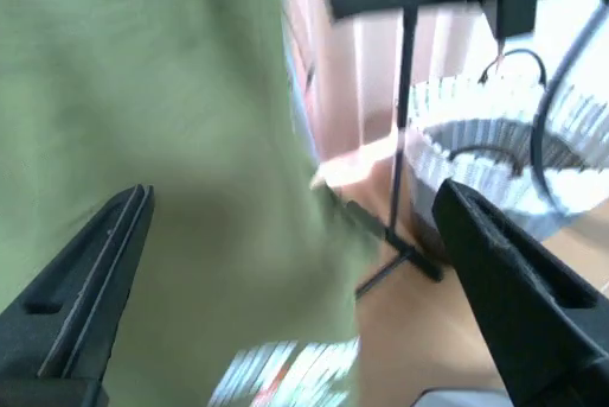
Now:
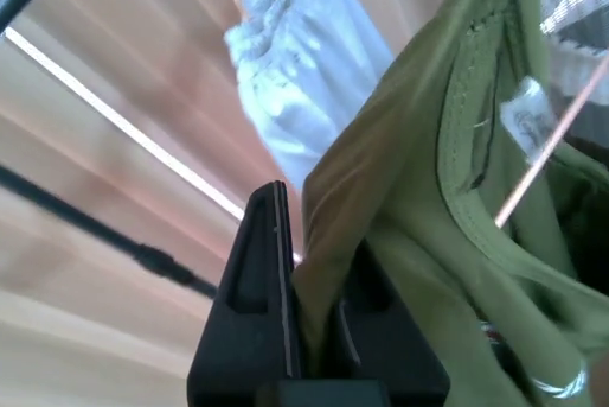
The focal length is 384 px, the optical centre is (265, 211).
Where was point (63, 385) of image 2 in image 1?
out of view
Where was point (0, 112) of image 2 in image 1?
out of view
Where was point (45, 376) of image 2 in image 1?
out of view
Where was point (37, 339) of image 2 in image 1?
out of view
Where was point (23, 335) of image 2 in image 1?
out of view
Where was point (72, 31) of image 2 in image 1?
out of view
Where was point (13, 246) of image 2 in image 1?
out of view
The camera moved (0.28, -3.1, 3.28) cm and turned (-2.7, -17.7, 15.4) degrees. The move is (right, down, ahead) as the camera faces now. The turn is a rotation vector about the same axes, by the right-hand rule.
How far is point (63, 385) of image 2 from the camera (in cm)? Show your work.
Match in image 1: out of view, so can't triangulate
Depth by eye ~ 82.3 cm
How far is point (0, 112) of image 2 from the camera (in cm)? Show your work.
Match in image 1: out of view, so can't triangulate
Depth by eye ~ 55.2 cm
